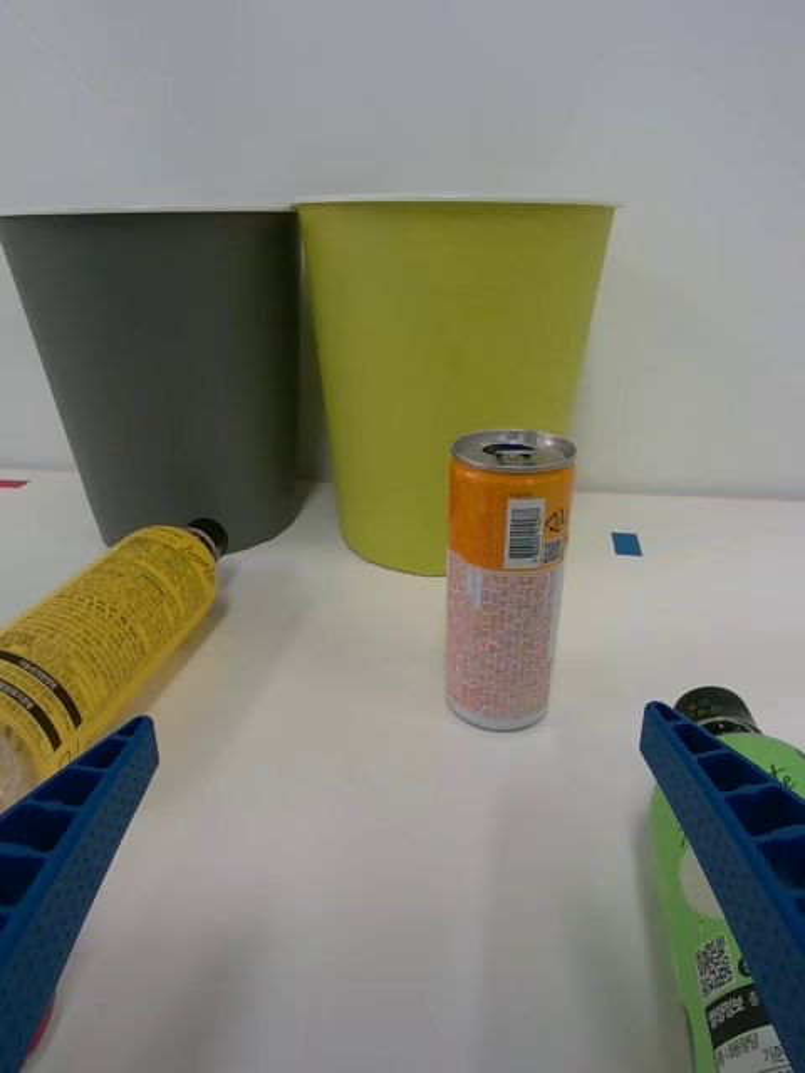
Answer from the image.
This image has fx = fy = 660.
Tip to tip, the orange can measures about one hundred thirty-nine millimetres.
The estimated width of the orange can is forty-nine millimetres.
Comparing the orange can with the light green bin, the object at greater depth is the light green bin.
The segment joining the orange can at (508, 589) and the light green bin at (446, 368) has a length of one hundred fifty-nine millimetres.
